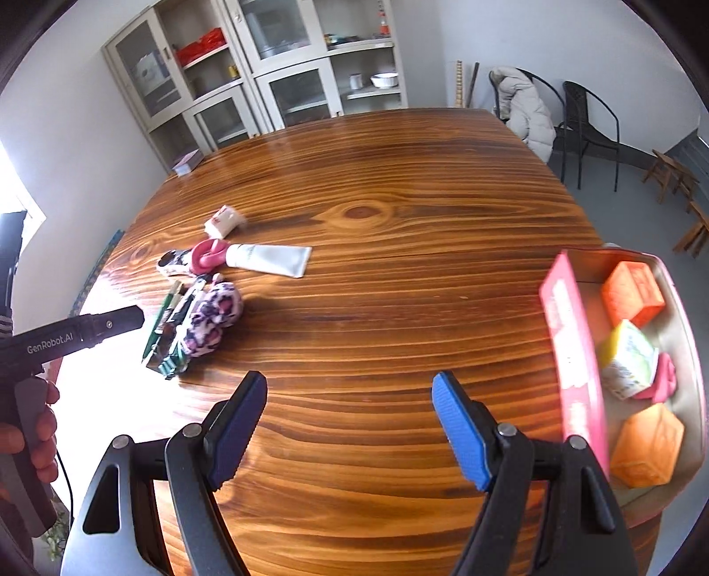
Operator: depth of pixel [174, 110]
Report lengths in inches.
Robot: It's 44.2 inches away.
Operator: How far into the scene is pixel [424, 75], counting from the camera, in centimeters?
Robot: Roughly 131.2 centimeters.
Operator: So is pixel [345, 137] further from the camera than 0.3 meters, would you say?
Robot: Yes
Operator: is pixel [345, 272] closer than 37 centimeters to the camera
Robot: Yes
